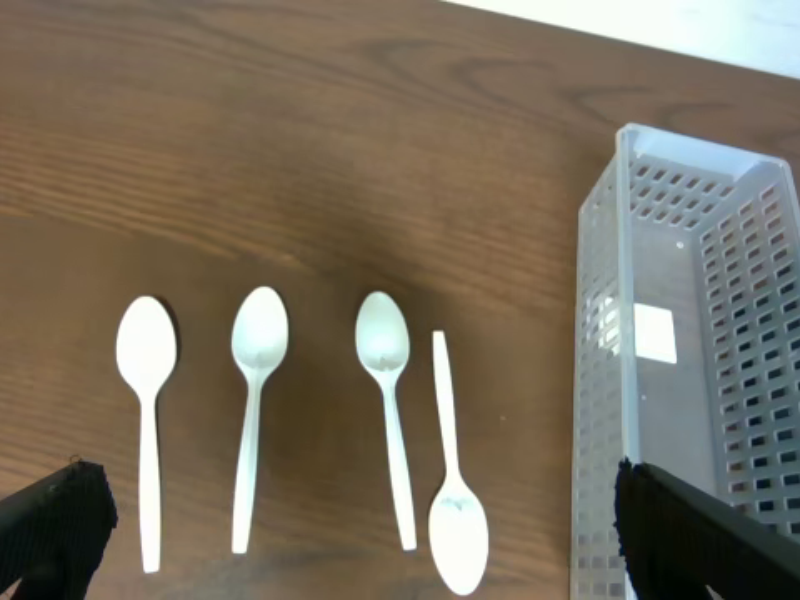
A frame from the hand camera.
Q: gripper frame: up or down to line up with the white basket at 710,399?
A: Down.
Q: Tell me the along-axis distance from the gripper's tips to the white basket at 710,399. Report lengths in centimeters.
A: 25.2 cm.
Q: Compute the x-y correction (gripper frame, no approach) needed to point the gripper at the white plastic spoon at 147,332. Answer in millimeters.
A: Left: 139 mm, down: 104 mm.
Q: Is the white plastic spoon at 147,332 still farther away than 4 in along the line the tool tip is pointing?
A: Yes.
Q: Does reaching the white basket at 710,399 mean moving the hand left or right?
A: Right.
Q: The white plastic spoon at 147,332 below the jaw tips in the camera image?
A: No.
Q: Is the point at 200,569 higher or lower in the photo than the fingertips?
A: Lower.
